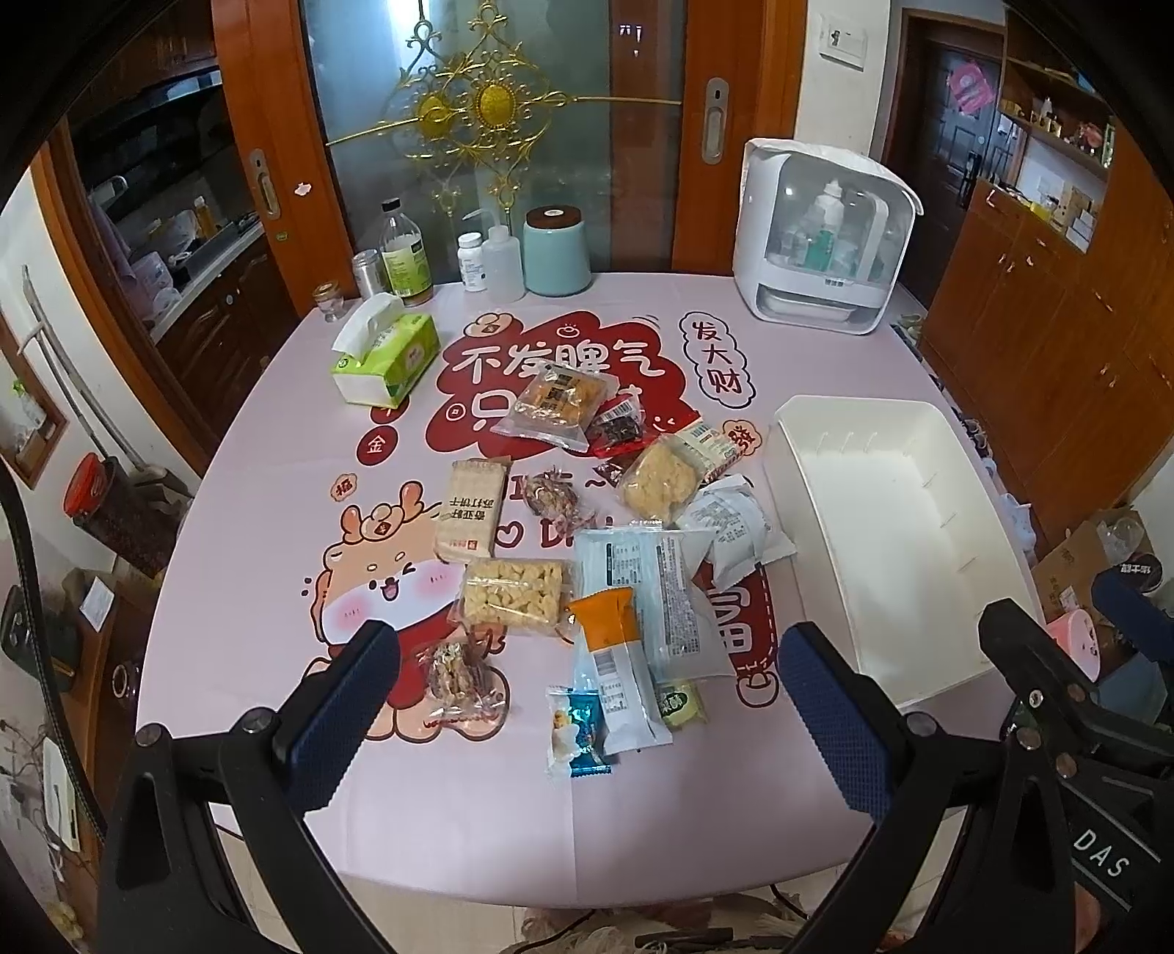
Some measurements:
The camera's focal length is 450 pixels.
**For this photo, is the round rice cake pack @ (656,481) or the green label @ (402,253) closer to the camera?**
The round rice cake pack

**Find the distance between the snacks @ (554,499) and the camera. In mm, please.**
~422 millimetres

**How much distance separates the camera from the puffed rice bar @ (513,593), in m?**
~0.370 metres

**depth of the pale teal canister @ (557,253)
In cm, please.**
~62.2 centimetres

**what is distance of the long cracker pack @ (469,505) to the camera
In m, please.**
~0.439 metres

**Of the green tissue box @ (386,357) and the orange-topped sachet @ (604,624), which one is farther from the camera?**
The green tissue box

